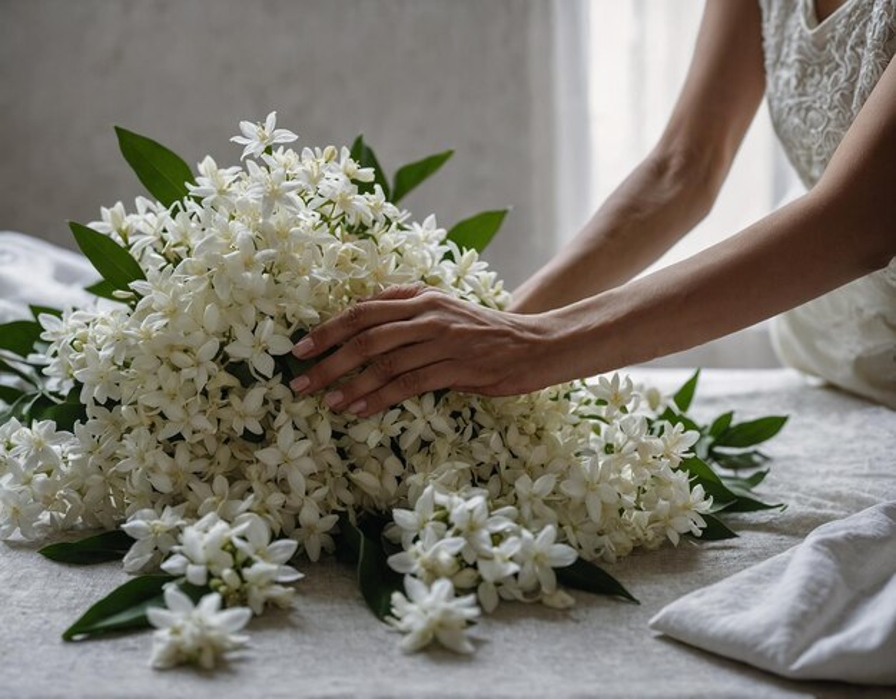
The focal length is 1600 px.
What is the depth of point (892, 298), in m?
1.377
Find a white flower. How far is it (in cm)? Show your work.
Position in the image: (195, 629)
Edges: (153, 633), (248, 622)
Apparent span = sqrt((248 - 153)**2 + (633 - 622)**2) = 96 px
Physical span ~ 5.2 cm
Depth = focal length * physical span / apparent span = 1600 * 5.2 / 96 = 86.7 cm
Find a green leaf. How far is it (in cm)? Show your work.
Position in the image: (126, 608)
Edges: (62, 635), (206, 587)
Apparent span = sqrt((206 - 62)**2 + (635 - 587)**2) = 152 px
Physical span ~ 8.7 cm
Depth = focal length * physical span / apparent span = 1600 * 8.7 / 152 = 91.6 cm
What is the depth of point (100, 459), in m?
1.022
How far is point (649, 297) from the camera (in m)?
1.056
